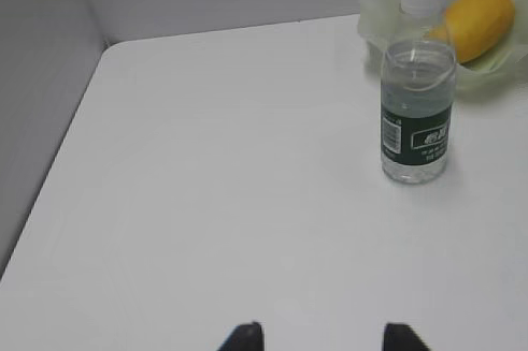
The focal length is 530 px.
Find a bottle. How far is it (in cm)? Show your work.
Location: (419, 61)
Endpoints: (381, 82), (454, 82)
Apparent span = 454 − 381 = 73 px
Real span ≈ 5.5 cm
Distance = focal length × real span ÷ apparent span = 530 × 5.5 ÷ 73 = 39.9 cm
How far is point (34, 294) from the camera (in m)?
0.439
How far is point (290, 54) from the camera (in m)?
0.639
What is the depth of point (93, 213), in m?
0.495
